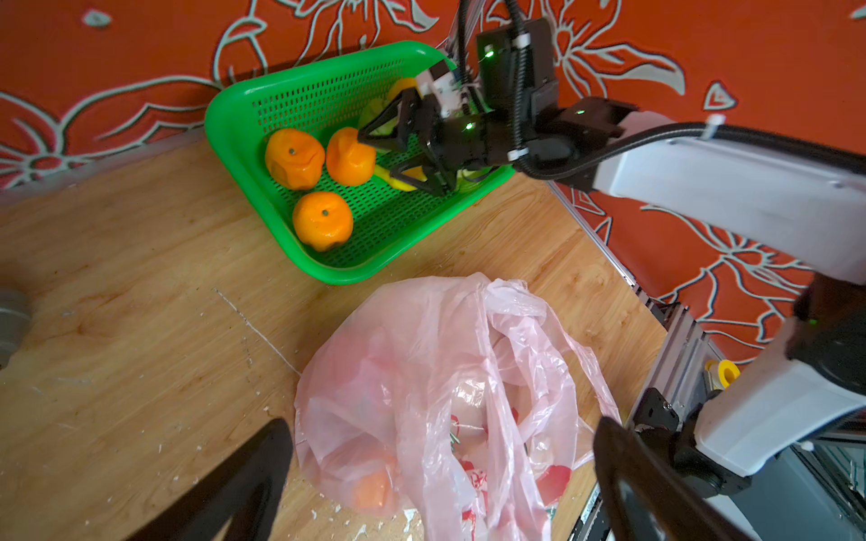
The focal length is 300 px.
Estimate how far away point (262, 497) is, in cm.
8.3
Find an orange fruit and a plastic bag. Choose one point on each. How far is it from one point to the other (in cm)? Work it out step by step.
Orange fruit: at (323, 220), depth ≈ 37.9 cm
Plastic bag: at (437, 421), depth ≈ 19.6 cm
Difference in the image plane ≈ 20.4 cm
Depth difference = 37.9 − 19.6 = 18.3 cm
Straight-line distance = √(difference in the image plane² + depth difference²) = √(20.4² + 18.3²) = 27.4 cm
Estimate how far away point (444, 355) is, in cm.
21.7
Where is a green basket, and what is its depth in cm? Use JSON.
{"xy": [314, 98], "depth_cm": 42.5}
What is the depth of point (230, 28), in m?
0.38
